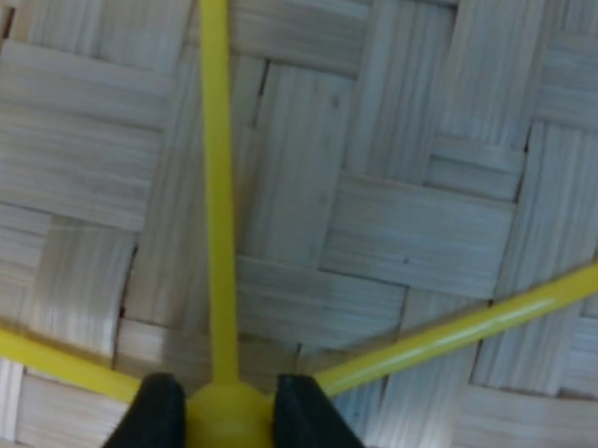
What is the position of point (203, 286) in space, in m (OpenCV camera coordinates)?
(-0.014, 0.009, 0.115)

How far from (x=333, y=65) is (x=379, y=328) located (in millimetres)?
41

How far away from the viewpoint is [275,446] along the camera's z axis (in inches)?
4.20

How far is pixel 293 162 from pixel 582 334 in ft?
0.171

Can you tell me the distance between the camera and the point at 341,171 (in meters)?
0.116

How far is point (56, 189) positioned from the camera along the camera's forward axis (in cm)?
11.3

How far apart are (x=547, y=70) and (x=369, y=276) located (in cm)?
4.1

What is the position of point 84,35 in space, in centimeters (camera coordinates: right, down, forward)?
(-3.2, -2.8, 11.3)

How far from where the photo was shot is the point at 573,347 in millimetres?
123

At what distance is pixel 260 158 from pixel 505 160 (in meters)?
0.036

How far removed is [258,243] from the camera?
0.117 m

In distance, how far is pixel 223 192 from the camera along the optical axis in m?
0.113

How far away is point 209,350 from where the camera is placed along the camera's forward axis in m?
0.115

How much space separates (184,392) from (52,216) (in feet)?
0.111

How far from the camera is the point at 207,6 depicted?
0.112 metres

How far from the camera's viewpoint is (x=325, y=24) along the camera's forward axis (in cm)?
11.4

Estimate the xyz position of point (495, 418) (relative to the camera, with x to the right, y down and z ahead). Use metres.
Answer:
(0.030, 0.030, 0.122)

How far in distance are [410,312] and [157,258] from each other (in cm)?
3.9
